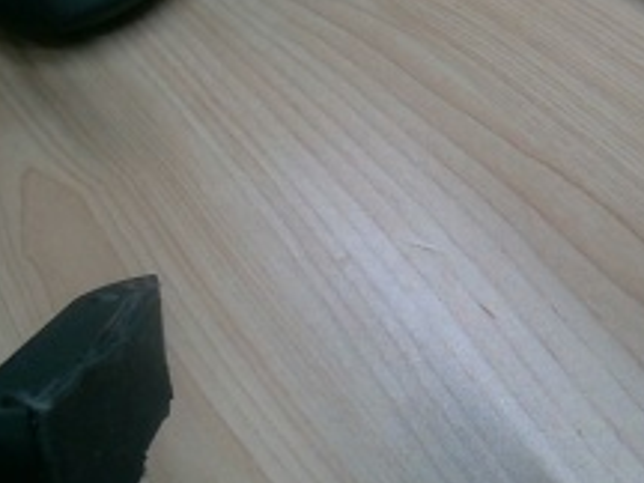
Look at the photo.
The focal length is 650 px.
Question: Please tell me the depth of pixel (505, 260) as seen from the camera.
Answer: Roughly 17.0 cm from the viewpoint.

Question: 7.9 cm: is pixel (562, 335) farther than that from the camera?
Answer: Yes.

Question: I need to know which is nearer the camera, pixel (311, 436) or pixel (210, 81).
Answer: pixel (311, 436)

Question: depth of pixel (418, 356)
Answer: Its depth is about 15.9 cm.

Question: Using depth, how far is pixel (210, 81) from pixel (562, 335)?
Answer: 14.1 cm or so.

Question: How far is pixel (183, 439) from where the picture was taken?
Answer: 15.8 cm or so.

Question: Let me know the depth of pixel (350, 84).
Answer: Close to 21.4 cm.

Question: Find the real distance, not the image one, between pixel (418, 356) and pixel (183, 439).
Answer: I'd say 6.1 cm.

